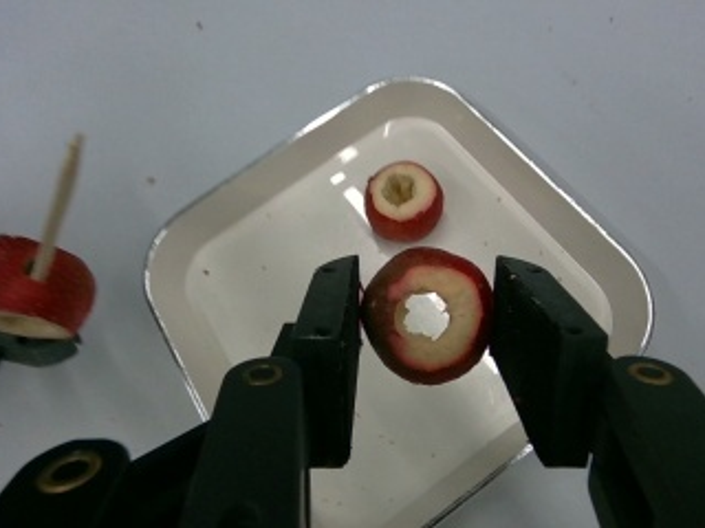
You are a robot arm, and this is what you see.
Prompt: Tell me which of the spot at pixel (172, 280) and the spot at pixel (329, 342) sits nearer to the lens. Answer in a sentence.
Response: It looks like the spot at pixel (329, 342) is nearer.

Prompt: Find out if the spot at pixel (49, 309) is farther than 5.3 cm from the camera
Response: Yes.

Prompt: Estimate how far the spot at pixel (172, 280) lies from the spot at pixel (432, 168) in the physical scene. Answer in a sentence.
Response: My estimate is 11.9 cm.

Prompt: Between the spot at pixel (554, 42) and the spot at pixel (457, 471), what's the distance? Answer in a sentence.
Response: It's about 19.4 cm.

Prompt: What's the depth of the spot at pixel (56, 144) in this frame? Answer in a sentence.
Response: It's 26.2 cm away.

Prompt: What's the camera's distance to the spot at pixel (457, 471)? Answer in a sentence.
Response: The spot at pixel (457, 471) sits about 15.7 cm away.

